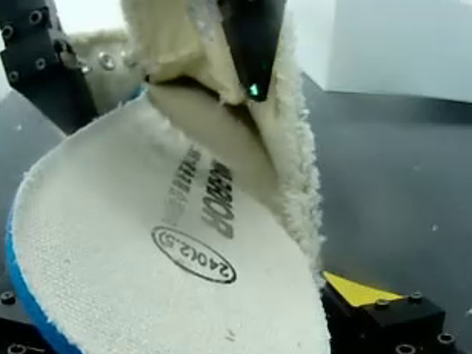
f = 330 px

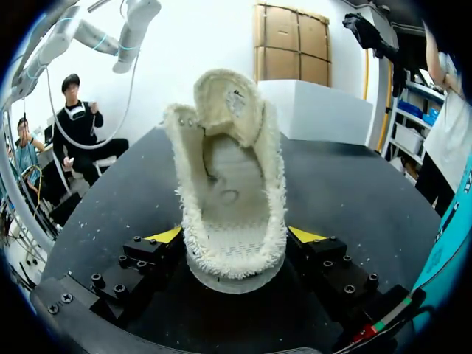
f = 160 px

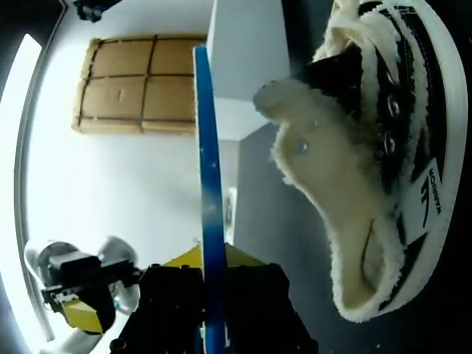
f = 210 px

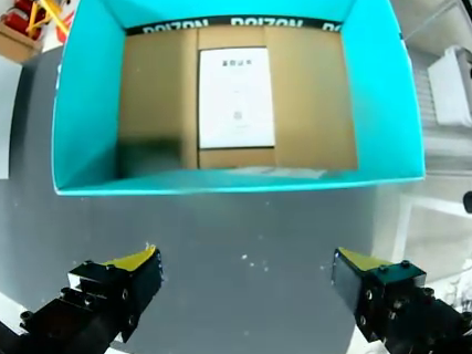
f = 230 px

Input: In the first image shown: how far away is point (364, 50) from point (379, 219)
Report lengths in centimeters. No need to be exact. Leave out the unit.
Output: 24
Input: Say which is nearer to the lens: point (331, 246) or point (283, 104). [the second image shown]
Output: point (331, 246)
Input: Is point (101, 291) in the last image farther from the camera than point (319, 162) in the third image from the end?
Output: No
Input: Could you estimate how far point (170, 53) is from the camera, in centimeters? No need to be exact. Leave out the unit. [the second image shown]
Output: 106
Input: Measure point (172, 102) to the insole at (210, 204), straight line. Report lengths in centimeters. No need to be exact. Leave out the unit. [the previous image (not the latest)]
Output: 141
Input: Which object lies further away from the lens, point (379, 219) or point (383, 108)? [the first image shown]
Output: point (383, 108)
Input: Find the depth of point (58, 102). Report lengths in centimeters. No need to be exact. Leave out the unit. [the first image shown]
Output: 10
